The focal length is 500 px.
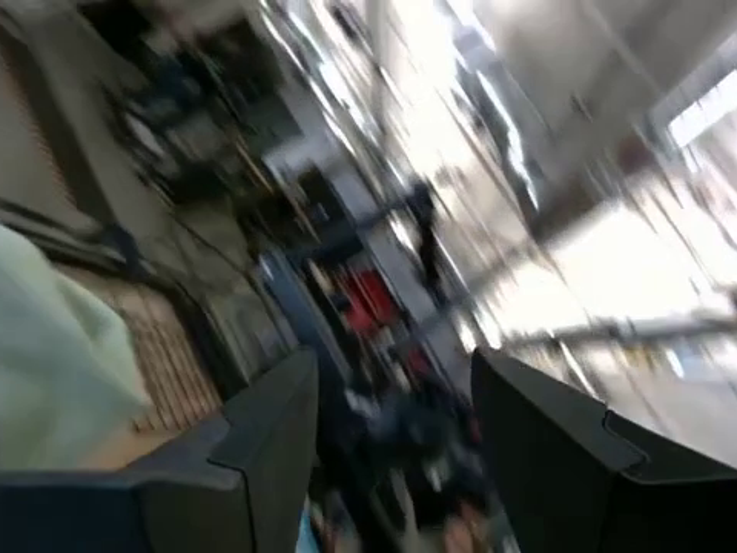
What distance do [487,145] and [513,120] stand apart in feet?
1.339

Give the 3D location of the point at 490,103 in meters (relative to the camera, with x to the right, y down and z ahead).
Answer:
(0.977, -1.389, 4.045)

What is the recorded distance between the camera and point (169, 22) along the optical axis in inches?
188.37

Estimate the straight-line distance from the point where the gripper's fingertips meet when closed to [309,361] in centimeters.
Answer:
2.2

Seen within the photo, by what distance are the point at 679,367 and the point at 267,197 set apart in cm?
385.2

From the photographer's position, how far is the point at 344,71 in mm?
4930

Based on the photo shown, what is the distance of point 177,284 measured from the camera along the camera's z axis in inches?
30.29

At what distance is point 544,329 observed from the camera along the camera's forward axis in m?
4.607

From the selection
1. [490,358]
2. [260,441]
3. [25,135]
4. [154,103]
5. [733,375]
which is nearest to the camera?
[260,441]

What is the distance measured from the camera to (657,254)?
10.711 ft

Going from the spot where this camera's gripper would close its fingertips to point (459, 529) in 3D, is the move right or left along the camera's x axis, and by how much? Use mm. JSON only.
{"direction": "right", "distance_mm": 523}

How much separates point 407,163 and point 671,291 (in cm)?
261.9

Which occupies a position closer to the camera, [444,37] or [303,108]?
[444,37]

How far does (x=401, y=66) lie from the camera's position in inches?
183.39

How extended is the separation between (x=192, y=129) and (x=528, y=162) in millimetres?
3223

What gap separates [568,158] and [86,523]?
396.1 cm

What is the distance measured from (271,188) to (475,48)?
7.663ft

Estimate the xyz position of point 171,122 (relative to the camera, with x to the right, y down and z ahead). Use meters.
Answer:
(-1.967, -1.535, 4.880)

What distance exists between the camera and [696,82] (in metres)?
2.573

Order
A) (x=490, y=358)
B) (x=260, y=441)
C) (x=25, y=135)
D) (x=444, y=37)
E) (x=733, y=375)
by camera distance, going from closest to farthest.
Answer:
(x=260, y=441) < (x=490, y=358) < (x=25, y=135) < (x=733, y=375) < (x=444, y=37)

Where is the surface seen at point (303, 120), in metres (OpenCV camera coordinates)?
(-0.669, -1.583, 5.050)

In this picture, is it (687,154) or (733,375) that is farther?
(733,375)

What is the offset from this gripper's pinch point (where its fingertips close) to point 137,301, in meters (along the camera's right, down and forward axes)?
(-0.297, 0.012, 0.503)

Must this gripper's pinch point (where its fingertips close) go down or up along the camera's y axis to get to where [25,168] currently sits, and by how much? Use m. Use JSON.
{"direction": "up", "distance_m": 0.561}

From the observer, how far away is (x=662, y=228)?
3.154 metres

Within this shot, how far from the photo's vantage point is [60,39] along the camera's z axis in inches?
159.75

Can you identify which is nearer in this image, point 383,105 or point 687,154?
point 687,154
